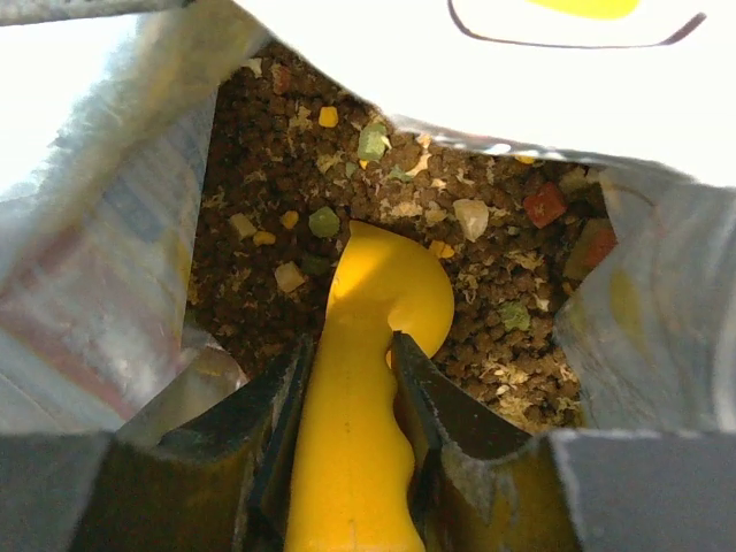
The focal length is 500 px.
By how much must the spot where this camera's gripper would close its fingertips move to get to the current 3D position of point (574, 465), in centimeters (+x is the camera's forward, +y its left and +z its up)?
(-11.7, -1.8, 0.8)

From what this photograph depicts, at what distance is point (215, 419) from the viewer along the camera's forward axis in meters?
0.082

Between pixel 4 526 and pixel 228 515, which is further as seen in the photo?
pixel 228 515

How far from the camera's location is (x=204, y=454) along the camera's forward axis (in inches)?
2.52

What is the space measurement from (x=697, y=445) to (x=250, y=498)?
0.046m

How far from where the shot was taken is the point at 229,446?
0.066 m

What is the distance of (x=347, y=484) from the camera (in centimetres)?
7.9

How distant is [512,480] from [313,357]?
0.281 ft

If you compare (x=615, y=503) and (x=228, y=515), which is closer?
(x=615, y=503)

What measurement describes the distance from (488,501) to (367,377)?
2.65 inches

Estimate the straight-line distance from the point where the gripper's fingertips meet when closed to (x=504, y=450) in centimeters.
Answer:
11.1

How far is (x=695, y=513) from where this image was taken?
0.031 m

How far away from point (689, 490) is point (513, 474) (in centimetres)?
1.3

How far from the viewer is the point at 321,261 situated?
0.168 metres

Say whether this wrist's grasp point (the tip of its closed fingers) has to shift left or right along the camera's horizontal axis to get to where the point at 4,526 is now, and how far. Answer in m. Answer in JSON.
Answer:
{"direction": "left", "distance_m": 0.017}

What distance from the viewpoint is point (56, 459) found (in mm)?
32

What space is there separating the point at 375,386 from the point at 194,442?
0.049m

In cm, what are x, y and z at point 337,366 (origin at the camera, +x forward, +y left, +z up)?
(12.0, 0.7, -2.2)

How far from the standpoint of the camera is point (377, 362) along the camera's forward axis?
0.124 meters

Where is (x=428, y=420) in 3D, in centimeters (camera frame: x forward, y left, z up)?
(8.2, -1.0, -2.4)

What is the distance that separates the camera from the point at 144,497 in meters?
0.037

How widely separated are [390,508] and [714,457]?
52mm

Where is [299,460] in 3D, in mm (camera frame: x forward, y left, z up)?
(88, 12, -33)
